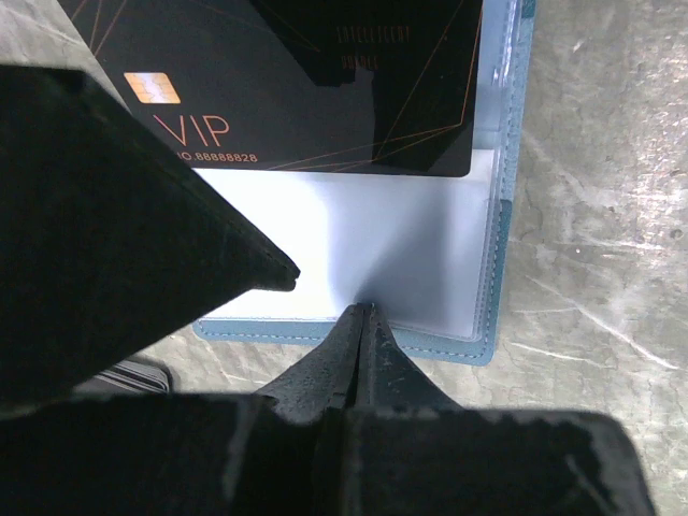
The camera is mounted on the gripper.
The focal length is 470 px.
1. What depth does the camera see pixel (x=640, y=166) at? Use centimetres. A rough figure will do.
11
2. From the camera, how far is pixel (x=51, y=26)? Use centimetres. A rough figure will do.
14
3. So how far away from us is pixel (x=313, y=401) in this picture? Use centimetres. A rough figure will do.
7
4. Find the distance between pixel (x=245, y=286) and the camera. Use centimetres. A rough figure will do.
8
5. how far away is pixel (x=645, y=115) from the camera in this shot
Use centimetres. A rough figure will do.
10
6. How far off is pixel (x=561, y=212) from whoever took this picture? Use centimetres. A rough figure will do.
12
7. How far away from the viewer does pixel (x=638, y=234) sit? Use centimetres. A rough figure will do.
12
